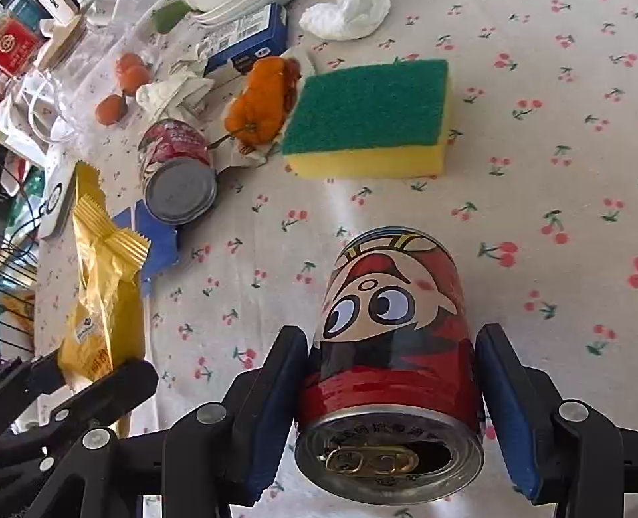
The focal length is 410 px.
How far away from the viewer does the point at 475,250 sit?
0.581 ft

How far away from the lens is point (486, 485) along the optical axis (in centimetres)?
13.6

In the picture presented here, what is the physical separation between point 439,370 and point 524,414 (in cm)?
2.3

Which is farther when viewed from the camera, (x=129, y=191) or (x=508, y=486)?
(x=129, y=191)

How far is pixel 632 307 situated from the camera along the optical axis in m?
0.131

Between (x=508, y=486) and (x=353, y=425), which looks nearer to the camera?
(x=353, y=425)

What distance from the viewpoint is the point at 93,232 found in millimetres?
163

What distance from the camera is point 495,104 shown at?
201 mm

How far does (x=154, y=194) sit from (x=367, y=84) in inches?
5.97

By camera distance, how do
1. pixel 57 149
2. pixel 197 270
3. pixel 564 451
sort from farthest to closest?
pixel 57 149
pixel 197 270
pixel 564 451

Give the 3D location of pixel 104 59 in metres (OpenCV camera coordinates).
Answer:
(-0.321, -0.270, 0.477)

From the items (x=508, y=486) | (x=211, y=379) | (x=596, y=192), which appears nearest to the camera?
(x=508, y=486)

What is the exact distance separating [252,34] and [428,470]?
1.145ft

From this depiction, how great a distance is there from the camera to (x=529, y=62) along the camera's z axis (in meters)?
0.201

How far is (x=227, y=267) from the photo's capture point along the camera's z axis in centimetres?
26.3

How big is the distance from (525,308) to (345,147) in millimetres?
116

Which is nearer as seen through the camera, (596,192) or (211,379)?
(596,192)

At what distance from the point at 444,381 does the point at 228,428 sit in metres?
0.048

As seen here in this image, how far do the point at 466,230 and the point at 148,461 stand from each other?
0.162 metres

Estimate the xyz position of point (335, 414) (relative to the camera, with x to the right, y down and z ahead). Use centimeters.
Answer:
(0.3, 3.3, 8.4)

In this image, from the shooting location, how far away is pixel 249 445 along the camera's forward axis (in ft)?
0.237

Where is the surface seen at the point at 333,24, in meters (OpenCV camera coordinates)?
(0.005, -0.167, 0.261)

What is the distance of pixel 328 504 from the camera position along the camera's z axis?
17.0cm
